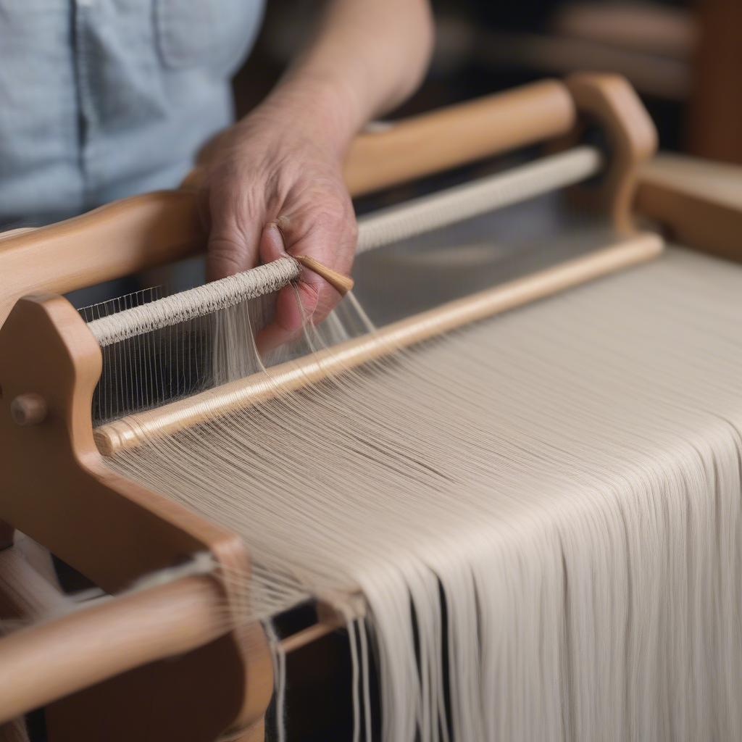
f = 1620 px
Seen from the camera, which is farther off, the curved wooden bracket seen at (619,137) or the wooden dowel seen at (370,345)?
the curved wooden bracket

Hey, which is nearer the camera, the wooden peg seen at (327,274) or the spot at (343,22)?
the wooden peg seen at (327,274)

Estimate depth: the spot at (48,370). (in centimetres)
~89.1 centimeters

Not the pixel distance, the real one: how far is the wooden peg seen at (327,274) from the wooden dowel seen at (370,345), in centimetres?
~7.1 centimeters

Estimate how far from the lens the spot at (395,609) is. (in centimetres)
~83.8 centimeters

